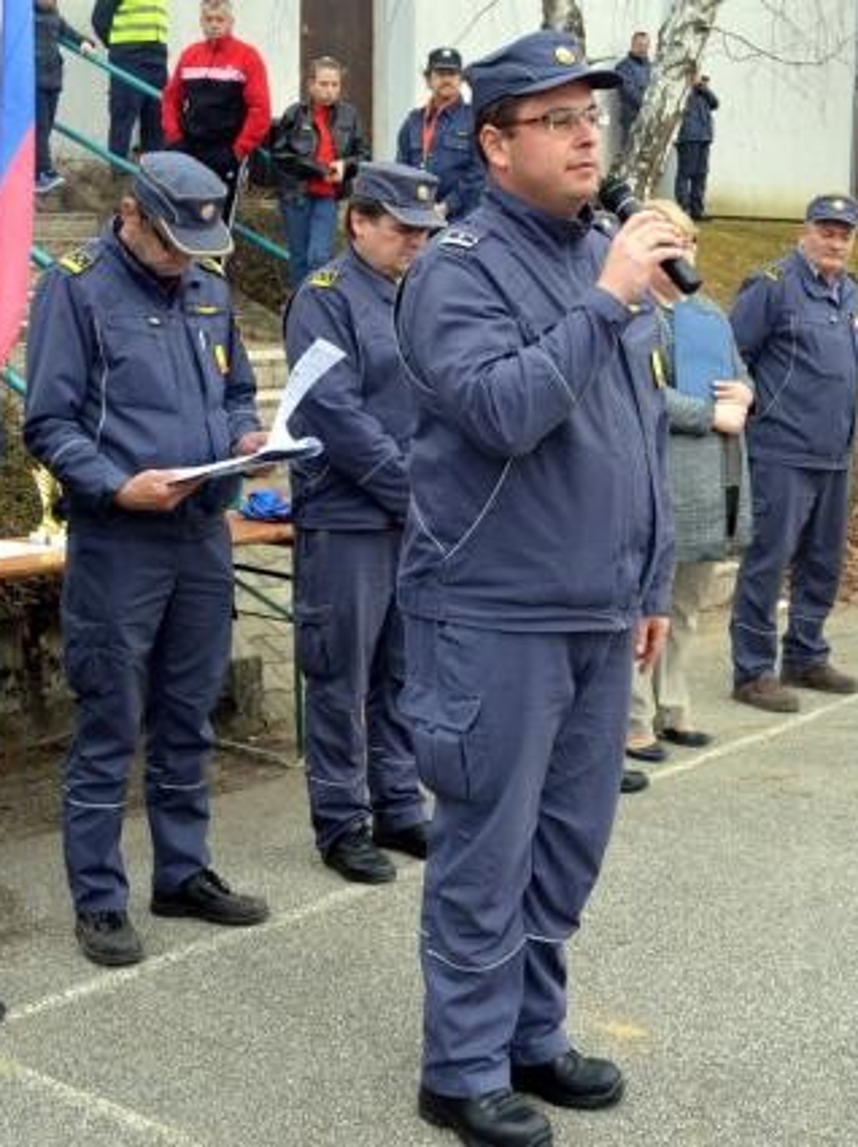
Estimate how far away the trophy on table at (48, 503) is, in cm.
561.7
